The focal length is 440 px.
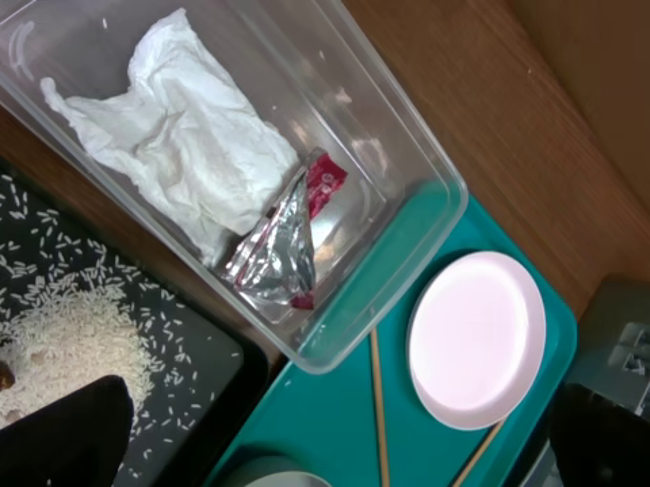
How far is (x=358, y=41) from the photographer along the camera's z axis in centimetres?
29.3

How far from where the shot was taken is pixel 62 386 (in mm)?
317

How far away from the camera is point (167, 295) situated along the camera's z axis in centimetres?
34.5

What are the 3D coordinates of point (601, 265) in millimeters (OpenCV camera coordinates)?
(365, 29, 562)

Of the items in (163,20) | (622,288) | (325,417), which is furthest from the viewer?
(622,288)

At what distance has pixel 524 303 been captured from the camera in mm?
488

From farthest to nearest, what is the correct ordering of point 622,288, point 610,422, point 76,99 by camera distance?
point 622,288 → point 76,99 → point 610,422

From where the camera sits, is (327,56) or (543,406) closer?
(327,56)

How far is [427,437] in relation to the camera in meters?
0.450

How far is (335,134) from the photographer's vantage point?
398 millimetres

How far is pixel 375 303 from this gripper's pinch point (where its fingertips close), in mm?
226

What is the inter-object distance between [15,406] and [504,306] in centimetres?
45.0

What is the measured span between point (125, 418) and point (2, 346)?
0.893 ft

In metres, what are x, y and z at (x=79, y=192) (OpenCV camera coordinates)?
(-0.176, -0.036, 0.321)

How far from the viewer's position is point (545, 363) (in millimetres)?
517

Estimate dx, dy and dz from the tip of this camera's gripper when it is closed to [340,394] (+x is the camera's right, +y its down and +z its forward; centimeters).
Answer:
(1.2, 10.6, 31.2)

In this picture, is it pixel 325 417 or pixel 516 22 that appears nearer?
pixel 325 417

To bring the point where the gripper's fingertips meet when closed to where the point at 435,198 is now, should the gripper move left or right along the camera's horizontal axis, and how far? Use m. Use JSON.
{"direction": "right", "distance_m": 0.091}

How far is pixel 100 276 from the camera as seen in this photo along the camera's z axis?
1.069 ft

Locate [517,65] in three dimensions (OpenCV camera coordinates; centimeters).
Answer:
(22.0, -20.3, 49.0)

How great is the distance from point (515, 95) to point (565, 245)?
194 mm

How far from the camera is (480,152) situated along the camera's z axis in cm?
47.1

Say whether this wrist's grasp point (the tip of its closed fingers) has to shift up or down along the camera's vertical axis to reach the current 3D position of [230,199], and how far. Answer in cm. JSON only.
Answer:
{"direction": "up", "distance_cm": 6.6}

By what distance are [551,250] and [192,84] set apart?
0.439 metres

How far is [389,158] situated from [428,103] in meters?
0.085

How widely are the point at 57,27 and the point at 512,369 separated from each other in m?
0.529
